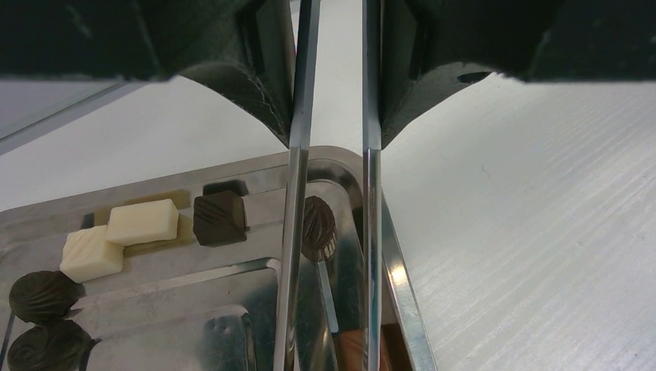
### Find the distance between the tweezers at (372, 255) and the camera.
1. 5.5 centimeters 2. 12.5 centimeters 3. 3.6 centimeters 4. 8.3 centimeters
2

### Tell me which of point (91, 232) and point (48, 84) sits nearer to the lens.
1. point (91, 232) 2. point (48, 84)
1

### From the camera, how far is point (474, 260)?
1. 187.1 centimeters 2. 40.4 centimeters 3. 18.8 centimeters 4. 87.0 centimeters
3

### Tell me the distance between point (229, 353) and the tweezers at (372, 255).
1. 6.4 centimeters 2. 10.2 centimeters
2

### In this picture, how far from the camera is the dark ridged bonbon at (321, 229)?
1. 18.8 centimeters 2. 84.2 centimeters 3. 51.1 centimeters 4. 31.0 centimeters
1

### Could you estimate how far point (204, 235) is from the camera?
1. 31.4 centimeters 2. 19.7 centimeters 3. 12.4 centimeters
2

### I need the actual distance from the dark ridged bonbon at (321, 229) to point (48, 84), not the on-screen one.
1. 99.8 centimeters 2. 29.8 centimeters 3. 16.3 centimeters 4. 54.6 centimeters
2

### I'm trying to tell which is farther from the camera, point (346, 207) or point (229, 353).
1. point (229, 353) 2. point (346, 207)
2

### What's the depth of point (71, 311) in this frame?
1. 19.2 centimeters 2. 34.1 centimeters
1

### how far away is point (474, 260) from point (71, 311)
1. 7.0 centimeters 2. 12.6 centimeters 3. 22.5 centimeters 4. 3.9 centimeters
3

